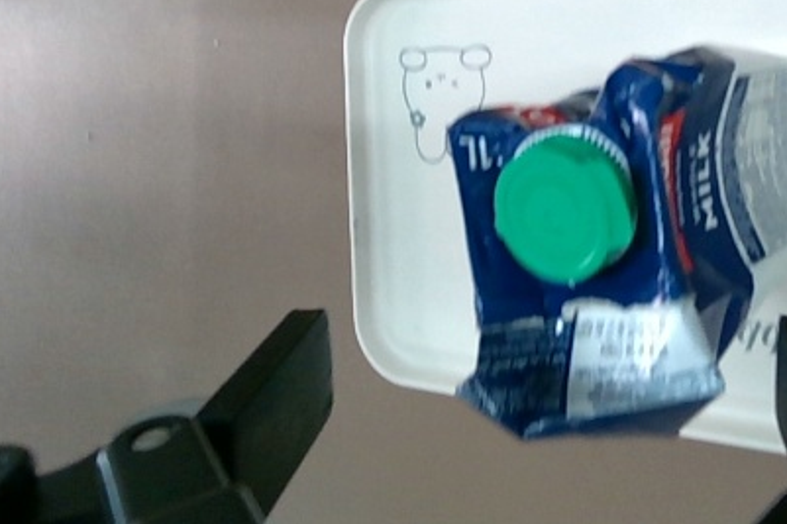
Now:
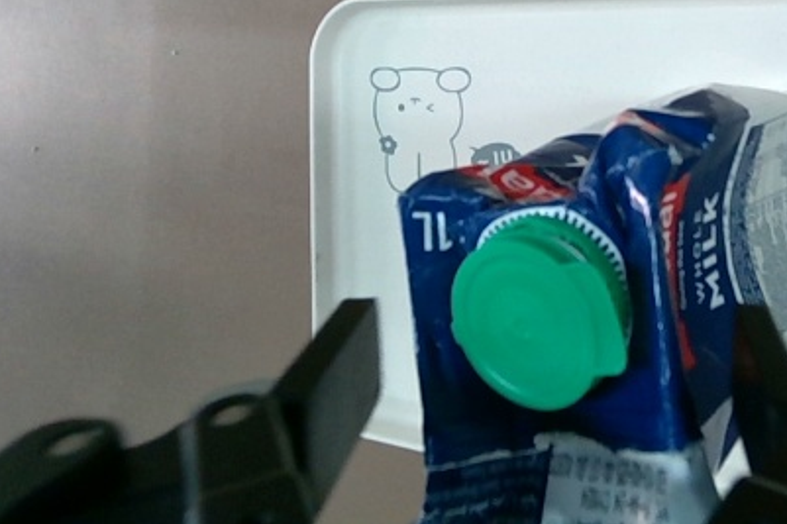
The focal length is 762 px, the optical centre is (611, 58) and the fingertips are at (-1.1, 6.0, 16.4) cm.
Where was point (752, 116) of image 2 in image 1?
[738, 67]
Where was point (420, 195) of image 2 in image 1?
[464, 126]
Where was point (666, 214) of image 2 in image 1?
[665, 145]
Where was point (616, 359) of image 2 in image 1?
[625, 235]
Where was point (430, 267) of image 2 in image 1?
[475, 186]
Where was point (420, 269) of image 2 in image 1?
[468, 186]
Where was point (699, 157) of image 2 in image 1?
[691, 96]
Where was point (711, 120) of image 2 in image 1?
[700, 65]
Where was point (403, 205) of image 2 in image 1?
[451, 134]
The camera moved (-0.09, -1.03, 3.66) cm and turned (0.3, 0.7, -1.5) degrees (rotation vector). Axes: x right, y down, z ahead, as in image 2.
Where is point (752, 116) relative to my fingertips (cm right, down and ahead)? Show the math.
Same point in image 1: (738, 67)
Lens distortion: small
With the camera's turn undone = (738, 67) rotated by (-0.3, -0.7, 1.5) degrees = (728, 74)
Disparity in y = 74 - 116 = -42 px
Pixels from centre = 74 - 58 = 16 px
Depth = (focal length * move down - pixels from centre * move ahead) / disparity = (762 * (-1.03) - 16 * 3.66) / (-42) = (-784.86 - 58.56) / (-42) = -843.42 / (-42) = 20.1 cm
Right of the camera = (x - centre x) * depth / focal length = (752 - 611) * 20.1 / 762 = 3.7 cm
Down from the camera = (y - centre y) * depth / focal length = (116 - 58) * 20.1 / 762 = 1.5 cm
Offset = (right, down, depth) - fingertips = (3.7, 1.5, 20.1) - (-1.1, 6.0, 16.4) = (4.8, -4.5, 3.7) cm
Would the fingertips close on that exact spot? no
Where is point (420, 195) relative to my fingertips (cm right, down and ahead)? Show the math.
Same point in image 1: (464, 126)
Lens distortion: small
With the camera's turn undone = (464, 126) rotated by (-0.3, -0.7, 1.5) degrees = (452, 126)
Disparity in y = 126 - 195 = -69 px
Pixels from centre = 126 - 58 = 68 px
Depth = (focal length * move down - pixels from centre * move ahead) / disparity = (762 * (-1.03) - 68 * 3.66) / (-69) = (-784.86 - 248.88) / (-69) = -1033.74 / (-69) = 15.0 cm
Right of the camera = (x - centre x) * depth / focal length = (420 - 611) * 15.0 / 762 = -3.8 cm
Down from the camera = (y - centre y) * depth / focal length = (195 - 58) * 15.0 / 762 = 2.7 cm
Offset = (right, down, depth) - fingertips = (-3.8, 2.7, 15.0) - (-1.1, 6.0, 16.4) = (-2.7, -3.3, -1.4) cm
Would the fingertips close on that exact spot? no
